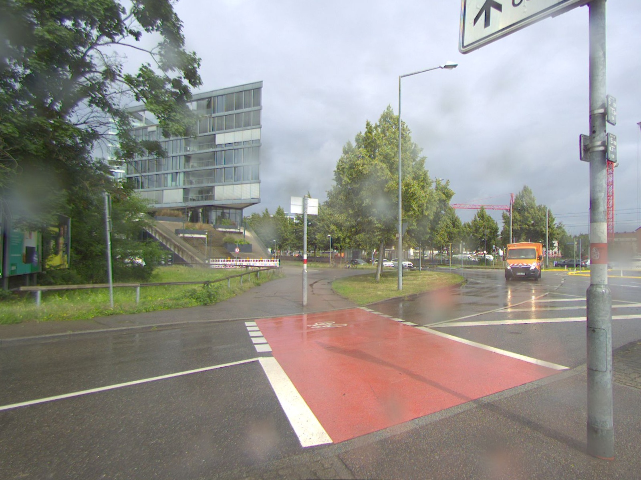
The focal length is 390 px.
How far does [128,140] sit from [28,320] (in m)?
6.77

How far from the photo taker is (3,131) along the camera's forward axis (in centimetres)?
1106

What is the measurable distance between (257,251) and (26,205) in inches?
1512

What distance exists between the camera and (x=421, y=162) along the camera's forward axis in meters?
29.5

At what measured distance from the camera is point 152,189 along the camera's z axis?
75817 mm

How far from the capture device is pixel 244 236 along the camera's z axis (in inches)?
2234

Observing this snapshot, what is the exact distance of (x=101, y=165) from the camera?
578 inches

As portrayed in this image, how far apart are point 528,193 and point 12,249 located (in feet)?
256

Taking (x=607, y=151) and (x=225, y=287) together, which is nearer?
(x=607, y=151)

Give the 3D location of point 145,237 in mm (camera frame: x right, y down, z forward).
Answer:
(-11172, -120, 25944)

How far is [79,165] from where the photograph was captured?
1466 centimetres

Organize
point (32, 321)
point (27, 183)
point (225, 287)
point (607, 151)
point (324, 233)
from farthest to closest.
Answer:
point (324, 233), point (225, 287), point (27, 183), point (32, 321), point (607, 151)

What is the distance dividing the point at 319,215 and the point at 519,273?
4474 centimetres

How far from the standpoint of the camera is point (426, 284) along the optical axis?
18618mm

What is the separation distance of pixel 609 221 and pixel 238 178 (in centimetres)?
6638

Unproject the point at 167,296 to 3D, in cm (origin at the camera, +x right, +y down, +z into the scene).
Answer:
(-473, 168, 1250)

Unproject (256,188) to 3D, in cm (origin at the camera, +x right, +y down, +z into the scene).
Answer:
(-1040, -807, 6512)

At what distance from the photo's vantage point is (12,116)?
1124 cm

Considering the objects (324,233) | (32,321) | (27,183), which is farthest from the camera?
(324,233)

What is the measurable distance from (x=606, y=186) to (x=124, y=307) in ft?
34.7

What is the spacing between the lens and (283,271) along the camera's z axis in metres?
28.8

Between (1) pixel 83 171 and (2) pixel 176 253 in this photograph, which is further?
(2) pixel 176 253

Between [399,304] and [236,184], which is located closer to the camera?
[399,304]
